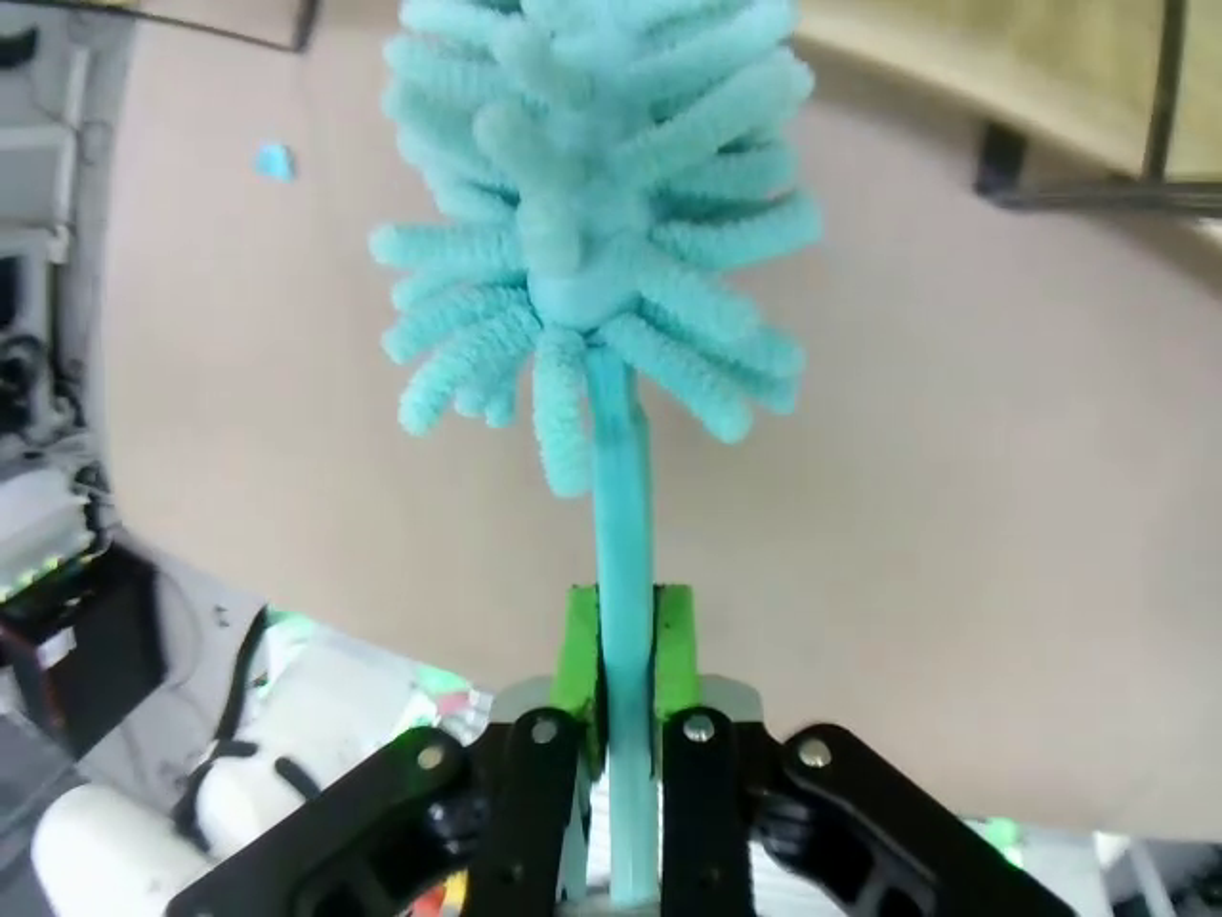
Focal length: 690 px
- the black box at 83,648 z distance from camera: 147.4 cm.
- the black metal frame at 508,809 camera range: 8.7 cm.
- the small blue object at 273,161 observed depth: 36.6 cm.
